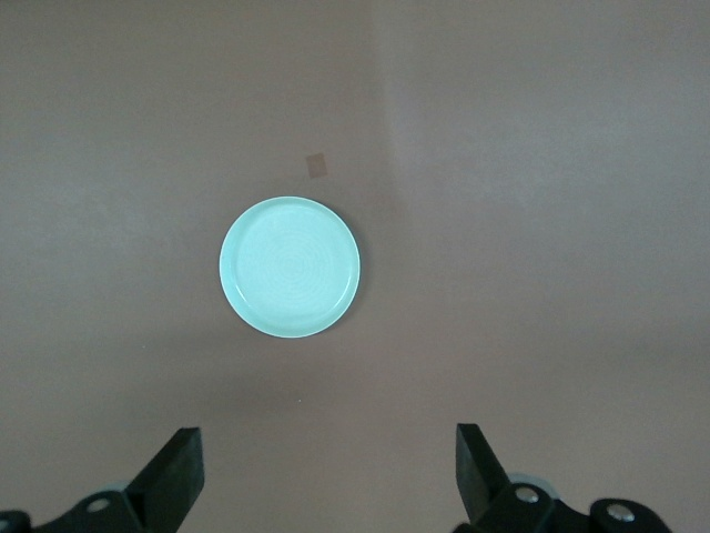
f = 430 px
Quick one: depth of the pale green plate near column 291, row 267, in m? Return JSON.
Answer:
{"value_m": 0.573}
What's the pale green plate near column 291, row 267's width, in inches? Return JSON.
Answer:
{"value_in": 7.3}
